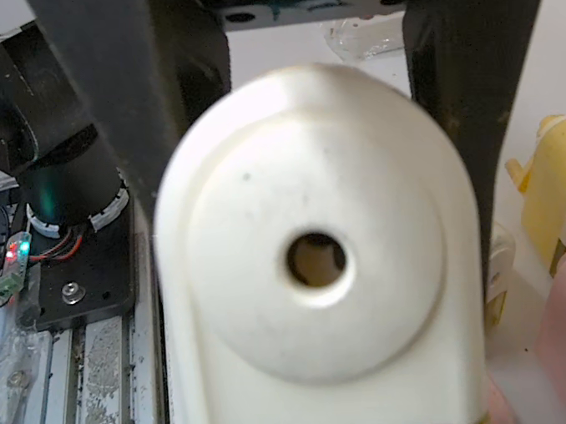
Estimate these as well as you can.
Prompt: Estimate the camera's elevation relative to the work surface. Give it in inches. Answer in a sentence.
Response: It's 11.7 inches up.

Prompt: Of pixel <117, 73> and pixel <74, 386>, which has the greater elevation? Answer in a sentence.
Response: Pixel <117, 73> is higher.

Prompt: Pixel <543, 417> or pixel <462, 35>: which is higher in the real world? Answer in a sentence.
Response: It's pixel <462, 35>.

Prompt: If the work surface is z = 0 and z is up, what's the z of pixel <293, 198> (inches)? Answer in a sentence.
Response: It's 9.5 inches up.

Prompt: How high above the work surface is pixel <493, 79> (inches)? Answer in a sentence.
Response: Its height is 9.4 inches.

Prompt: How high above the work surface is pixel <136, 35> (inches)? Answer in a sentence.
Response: It's 9.8 inches up.

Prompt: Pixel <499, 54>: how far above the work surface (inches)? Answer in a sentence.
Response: It's 9.6 inches up.

